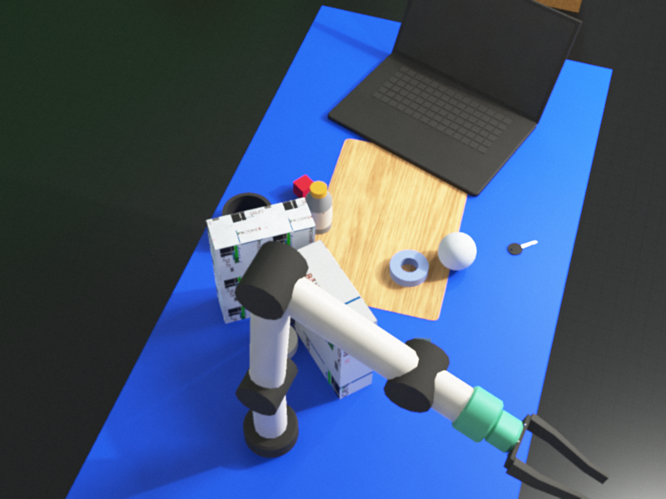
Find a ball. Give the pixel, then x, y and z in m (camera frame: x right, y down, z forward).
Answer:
(456,251), at (0.212, 0.004, 1.644)

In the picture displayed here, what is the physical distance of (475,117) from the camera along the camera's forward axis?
1.907 meters

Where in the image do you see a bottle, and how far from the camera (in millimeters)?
(320, 207), 1679 millimeters

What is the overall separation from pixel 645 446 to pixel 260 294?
171.1 cm

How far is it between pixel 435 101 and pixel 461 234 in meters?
0.386

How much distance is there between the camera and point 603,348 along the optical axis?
2.674 meters

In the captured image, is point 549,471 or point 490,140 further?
point 549,471

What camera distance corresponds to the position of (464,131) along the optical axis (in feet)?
6.174

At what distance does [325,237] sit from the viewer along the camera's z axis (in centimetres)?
173.4

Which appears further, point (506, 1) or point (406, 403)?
point (506, 1)

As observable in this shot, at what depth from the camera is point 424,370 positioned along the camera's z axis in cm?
120.5

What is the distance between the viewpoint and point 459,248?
1.644 metres

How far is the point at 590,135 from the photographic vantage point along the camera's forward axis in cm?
189.7

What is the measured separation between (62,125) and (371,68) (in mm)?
1515

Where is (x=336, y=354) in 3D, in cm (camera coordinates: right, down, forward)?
(0.6, 15.9, 144.7)

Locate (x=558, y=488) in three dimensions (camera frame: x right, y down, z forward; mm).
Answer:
(277, 294, 1176)

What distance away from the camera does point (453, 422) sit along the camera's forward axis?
1222 mm

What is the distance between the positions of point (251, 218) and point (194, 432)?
0.347 meters

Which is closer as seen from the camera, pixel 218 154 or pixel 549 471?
pixel 549 471
